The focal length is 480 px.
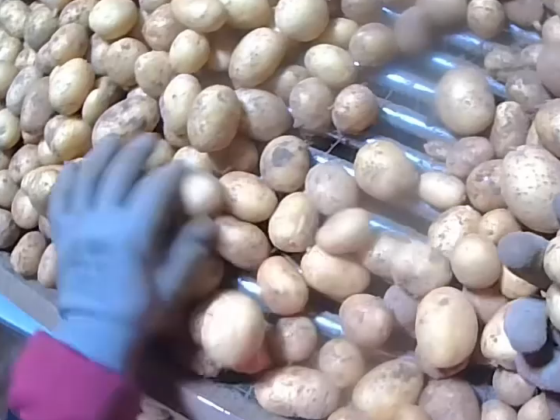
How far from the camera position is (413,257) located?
1.050 ft

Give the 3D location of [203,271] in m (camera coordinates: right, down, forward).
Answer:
(-0.060, 0.045, 0.366)

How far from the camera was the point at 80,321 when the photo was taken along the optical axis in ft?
1.008

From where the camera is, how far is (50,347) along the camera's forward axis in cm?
28.4

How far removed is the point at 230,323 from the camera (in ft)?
1.069

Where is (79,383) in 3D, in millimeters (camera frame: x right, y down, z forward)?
(-137, 104, 281)

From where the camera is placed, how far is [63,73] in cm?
38.5

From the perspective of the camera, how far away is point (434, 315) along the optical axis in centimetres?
29.6

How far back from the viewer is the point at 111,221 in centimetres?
31.3

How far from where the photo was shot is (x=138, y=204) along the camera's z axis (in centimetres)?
32.2

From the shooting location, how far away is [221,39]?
0.384 m
